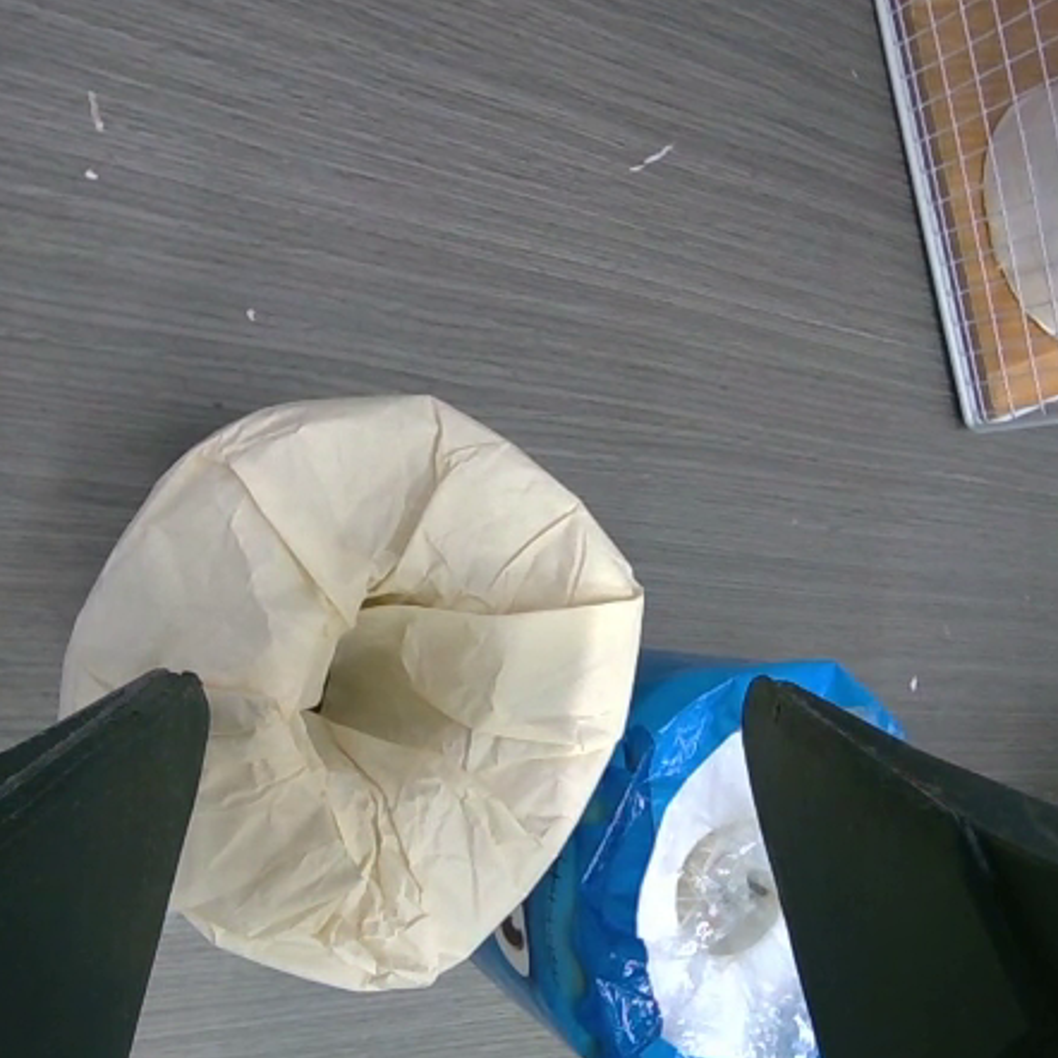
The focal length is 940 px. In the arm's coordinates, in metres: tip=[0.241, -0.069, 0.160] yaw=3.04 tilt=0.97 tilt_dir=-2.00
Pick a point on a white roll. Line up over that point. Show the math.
White roll: at (1056, 219)
Spot straight below the gripper: (371, 664)
Offset right in the image ≈ 0.289 m
Offset up in the image ≈ 0.157 m
Image right, in the arm's axes = (cos(yaw), sin(yaw)) = (cos(3.04), sin(3.04)) = (-0.995, 0.101)
Image up, in the arm's axes = (-sin(yaw), cos(yaw)) = (-0.101, -0.995)
Move = offset right × image right + offset up × image up = 0.289 × (-0.995, 0.101) + 0.157 × (-0.101, -0.995) = (-0.303, -0.127) m
New position = tip + move = (0.241, -0.069) + (-0.303, -0.127) = (-0.062, -0.196) m
Length of the move = √((-0.303)² + (-0.127)²) = 0.329 m
Already lined up (within 0.02 m)? 0.329 ≥ 0.02, so no
